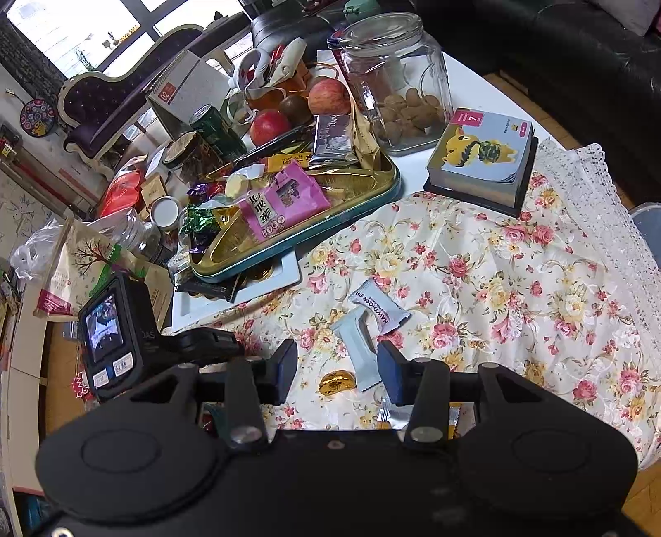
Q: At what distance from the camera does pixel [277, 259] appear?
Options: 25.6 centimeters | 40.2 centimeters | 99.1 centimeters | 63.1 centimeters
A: 40.2 centimeters
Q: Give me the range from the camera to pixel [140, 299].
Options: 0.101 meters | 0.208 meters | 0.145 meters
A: 0.208 meters
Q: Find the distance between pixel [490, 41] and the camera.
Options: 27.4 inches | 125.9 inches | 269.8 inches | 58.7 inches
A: 27.4 inches
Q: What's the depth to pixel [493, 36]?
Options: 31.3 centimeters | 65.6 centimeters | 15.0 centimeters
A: 65.6 centimeters
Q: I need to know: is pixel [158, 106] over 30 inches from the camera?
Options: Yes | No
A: No
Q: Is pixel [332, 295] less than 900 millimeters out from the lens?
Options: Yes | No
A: Yes
